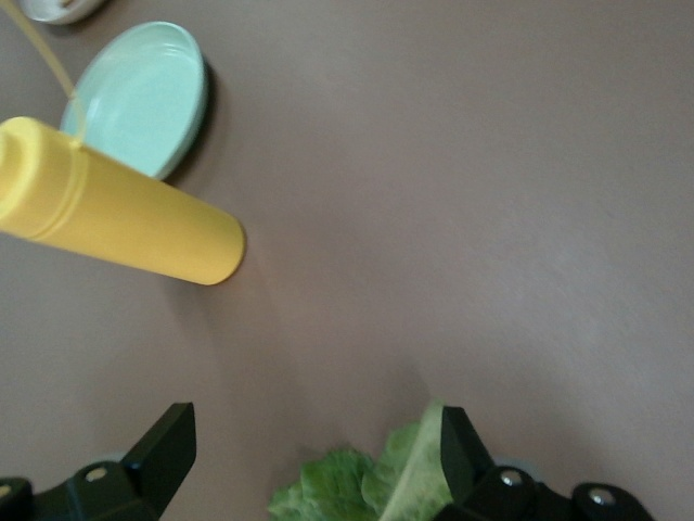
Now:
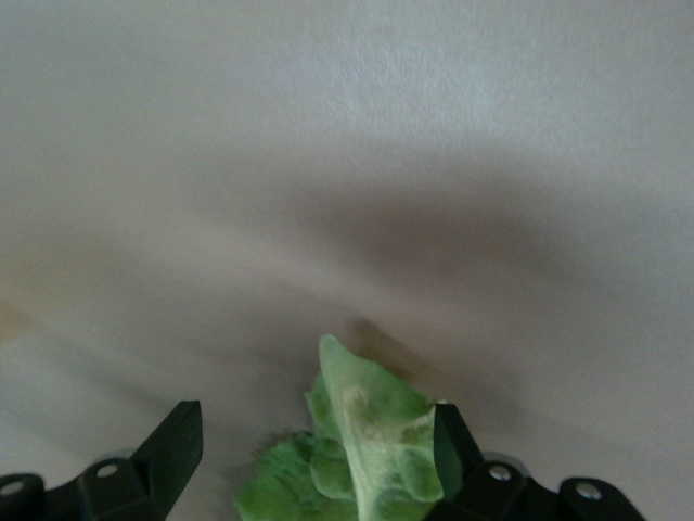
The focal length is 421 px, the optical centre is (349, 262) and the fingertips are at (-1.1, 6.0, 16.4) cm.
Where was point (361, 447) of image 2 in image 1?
[414, 474]
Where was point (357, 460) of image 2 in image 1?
[405, 481]
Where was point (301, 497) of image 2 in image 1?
[340, 493]
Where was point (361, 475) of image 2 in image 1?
[400, 492]
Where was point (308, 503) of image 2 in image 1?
[341, 500]
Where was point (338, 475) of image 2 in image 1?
[378, 492]
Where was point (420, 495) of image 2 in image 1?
out of view
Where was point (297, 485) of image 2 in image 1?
[342, 483]
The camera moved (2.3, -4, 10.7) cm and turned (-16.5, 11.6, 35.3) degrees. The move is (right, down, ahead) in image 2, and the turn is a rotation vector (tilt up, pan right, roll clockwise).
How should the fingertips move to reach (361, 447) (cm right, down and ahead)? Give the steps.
In image 1: (414, 474)
Lens distortion: small
With the camera's turn undone = (414, 474) rotated by (16.5, -11.6, -35.3) degrees = (395, 298)
Disparity in y = 298 - 447 = -149 px
Pixels from centre = 298 - 262 = 36 px
Depth = (focal length * move down - pixels from centre * move ahead) / disparity = (421 * (-4) - 36 * 10.7) / (-149) = (-1684 - 385.2) / (-149) = -2069.2 / (-149) = 13.9 cm
Right of the camera = (x - centre x) * depth / focal length = (361 - 349) * 13.9 / 421 = 0.4 cm
Down from the camera = (y - centre y) * depth / focal length = (447 - 262) * 13.9 / 421 = 6.1 cm
Offset = (right, down, depth) - fingertips = (0.4, 6.1, 13.9) - (-1.1, 6.0, 16.4) = (1.5, 0.1, -2.5) cm
Would closing now pinch that exact spot? maybe
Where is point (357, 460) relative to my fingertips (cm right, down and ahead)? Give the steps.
In image 1: (405, 481)
Lens distortion: small
With the camera's turn undone = (405, 481) rotated by (16.5, -11.6, -35.3) degrees = (392, 307)
Disparity in y = 307 - 460 = -153 px
Pixels from centre = 307 - 262 = 45 px
Depth = (focal length * move down - pixels from centre * move ahead) / disparity = (421 * (-4) - 45 * 10.7) / (-153) = (-1684 - 481.5) / (-153) = -2165.5 / (-153) = 14.2 cm
Right of the camera = (x - centre x) * depth / focal length = (357 - 349) * 14.2 / 421 = 0.3 cm
Down from the camera = (y - centre y) * depth / focal length = (460 - 262) * 14.2 / 421 = 6.7 cm
Offset = (right, down, depth) - fingertips = (0.3, 6.7, 14.2) - (-1.1, 6.0, 16.4) = (1.4, 0.7, -2.2) cm
Would closing now pinch that exact spot? yes
